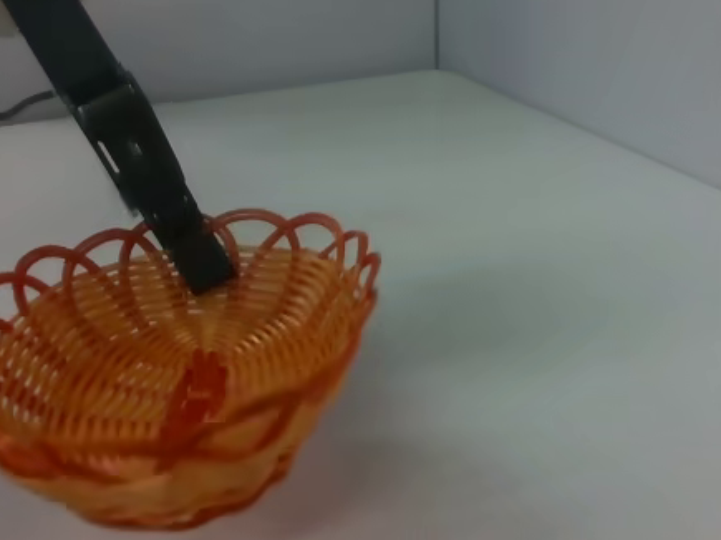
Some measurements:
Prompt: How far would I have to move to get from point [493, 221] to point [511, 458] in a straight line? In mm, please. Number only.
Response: 237

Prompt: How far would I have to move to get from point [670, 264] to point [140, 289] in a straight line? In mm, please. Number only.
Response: 282

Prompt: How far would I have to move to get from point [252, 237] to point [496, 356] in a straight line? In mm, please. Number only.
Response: 194

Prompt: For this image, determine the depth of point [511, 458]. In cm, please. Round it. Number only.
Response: 38

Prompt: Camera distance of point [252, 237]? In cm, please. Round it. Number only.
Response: 58

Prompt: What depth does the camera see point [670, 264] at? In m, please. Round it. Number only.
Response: 0.53

